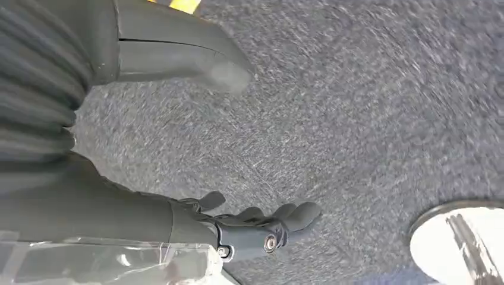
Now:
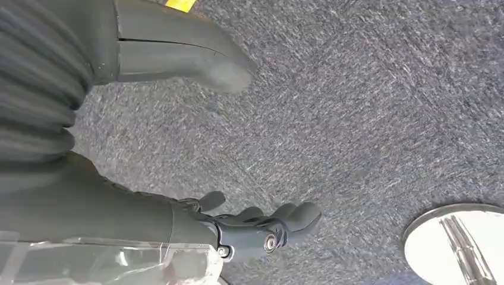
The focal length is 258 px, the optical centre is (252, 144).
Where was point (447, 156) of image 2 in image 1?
[455, 153]
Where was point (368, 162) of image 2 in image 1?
[375, 159]
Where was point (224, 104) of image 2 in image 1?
[231, 101]
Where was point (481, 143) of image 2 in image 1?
[489, 141]
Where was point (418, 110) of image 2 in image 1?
[426, 107]
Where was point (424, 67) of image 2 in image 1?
[434, 65]
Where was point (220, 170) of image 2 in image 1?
[227, 167]
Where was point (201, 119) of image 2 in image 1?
[208, 115]
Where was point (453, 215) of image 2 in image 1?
[459, 213]
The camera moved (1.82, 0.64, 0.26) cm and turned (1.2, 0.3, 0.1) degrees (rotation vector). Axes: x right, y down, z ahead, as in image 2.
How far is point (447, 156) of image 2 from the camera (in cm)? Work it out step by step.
Match in image 1: (455, 153)
Lens distortion: small
Without the rotation = (455, 153) rotated by (-1.2, -0.3, -0.1) degrees = (453, 158)
Disparity in x = 453 − 447 = 6 px, too small to triangulate
Depth by eye ≈ 67.4 cm
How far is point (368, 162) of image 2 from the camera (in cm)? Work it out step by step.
Match in image 1: (375, 159)
Lens distortion: small
Without the rotation = (375, 159) rotated by (-1.2, -0.3, -0.1) degrees = (374, 164)
Disparity in x = 374 − 368 = 6 px, too small to triangulate
Depth by eye ≈ 75.9 cm
